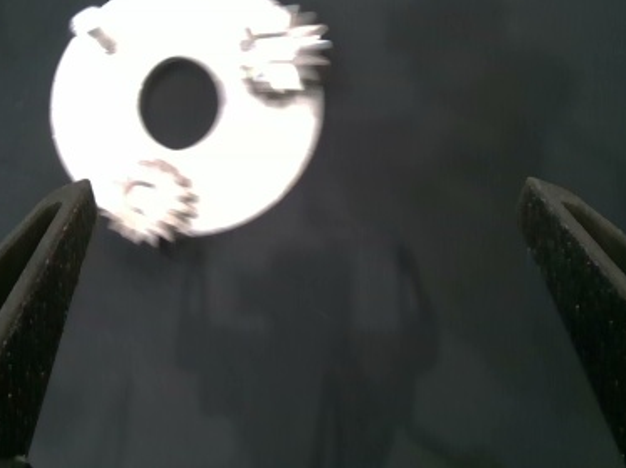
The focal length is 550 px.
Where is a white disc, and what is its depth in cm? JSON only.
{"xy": [184, 14], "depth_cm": 29.7}
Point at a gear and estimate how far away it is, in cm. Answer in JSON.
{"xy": [151, 219], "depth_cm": 27.5}
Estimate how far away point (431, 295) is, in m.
0.28
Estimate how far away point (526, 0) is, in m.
0.29
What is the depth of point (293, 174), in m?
0.29
